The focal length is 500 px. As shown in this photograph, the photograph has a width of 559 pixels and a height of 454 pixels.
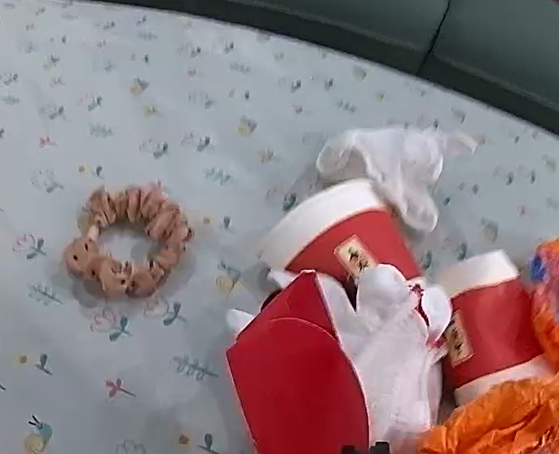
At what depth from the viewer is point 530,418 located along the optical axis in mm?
204

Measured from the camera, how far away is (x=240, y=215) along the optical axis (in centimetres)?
31.7

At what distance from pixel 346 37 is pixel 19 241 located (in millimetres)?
666

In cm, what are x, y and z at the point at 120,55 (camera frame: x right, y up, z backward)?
(-14.2, 15.3, -40.9)

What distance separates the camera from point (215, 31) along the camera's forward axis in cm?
45.4

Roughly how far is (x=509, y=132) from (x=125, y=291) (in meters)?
0.366

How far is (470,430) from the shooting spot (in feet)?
0.642

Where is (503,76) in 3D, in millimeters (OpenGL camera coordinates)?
(362, 271, -769)

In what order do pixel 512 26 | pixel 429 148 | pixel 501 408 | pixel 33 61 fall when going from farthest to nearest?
pixel 512 26, pixel 33 61, pixel 429 148, pixel 501 408

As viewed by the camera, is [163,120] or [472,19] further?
[472,19]

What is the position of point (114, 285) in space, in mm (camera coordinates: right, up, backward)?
(-88, -28, -257)

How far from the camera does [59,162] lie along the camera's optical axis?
12.73 inches

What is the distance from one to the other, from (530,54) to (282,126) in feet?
1.963

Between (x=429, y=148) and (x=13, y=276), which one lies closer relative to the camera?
(x=13, y=276)

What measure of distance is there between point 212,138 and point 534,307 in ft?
0.797

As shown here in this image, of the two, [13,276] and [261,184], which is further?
[261,184]

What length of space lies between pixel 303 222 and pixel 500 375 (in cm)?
13.3

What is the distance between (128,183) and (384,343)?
20.0cm

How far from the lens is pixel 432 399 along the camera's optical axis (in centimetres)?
21.6

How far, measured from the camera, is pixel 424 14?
0.768 metres

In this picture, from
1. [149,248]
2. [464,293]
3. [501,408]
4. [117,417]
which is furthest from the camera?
[149,248]

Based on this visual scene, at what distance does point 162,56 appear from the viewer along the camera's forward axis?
415mm

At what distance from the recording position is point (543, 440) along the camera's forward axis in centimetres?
20.4
